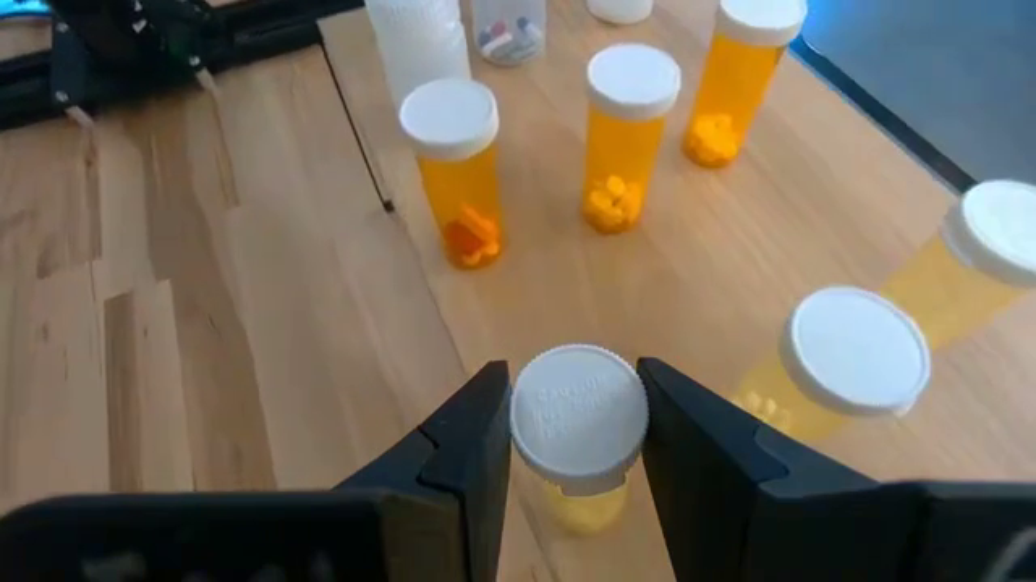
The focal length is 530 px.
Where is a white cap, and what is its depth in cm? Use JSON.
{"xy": [577, 398], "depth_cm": 9.7}
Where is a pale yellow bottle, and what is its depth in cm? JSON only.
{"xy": [844, 372], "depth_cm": 10.1}
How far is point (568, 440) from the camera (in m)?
0.092
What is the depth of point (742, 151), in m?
0.211
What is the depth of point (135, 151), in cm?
42.7
